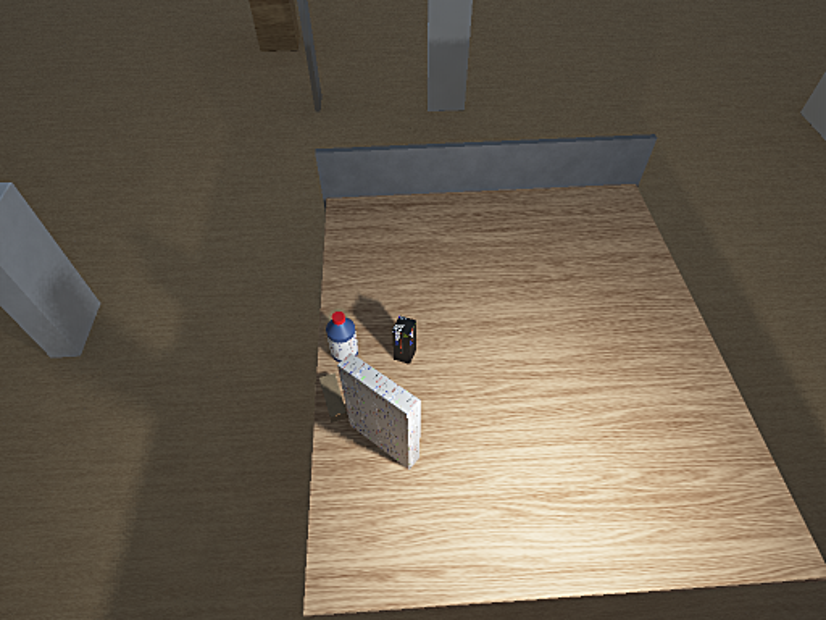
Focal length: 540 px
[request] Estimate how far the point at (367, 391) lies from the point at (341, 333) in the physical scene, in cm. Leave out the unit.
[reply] 26
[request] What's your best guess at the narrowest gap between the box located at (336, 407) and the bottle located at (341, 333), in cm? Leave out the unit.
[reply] 5
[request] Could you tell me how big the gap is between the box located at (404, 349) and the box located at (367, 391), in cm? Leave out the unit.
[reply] 16
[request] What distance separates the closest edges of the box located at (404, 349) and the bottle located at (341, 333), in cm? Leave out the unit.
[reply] 9
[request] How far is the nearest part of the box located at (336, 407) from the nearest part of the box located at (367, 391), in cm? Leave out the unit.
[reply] 2
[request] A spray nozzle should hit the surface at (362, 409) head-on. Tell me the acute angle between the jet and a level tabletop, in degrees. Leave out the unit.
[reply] 0
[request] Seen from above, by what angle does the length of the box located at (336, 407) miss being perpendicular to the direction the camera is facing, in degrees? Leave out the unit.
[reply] 71
